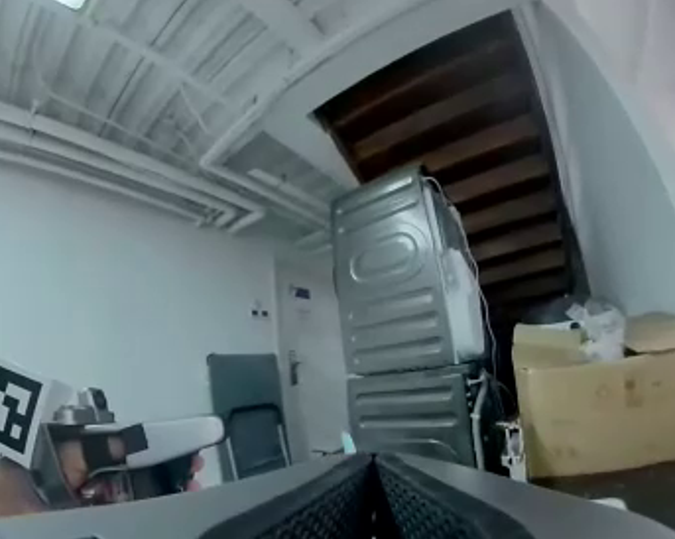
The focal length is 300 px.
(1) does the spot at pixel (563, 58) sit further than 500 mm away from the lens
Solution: yes
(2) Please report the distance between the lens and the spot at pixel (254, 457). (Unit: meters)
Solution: It's about 1.917 m away.
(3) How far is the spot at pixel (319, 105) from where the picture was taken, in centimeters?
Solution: Maybe 164.5 cm.
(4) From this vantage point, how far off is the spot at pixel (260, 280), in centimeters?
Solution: The spot at pixel (260, 280) sits about 281.8 cm away.
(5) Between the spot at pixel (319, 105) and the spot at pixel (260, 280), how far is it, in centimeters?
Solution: Approximately 168.3 cm.
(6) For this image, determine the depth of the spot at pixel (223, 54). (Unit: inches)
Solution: Roughly 59.2 in from the viewpoint.
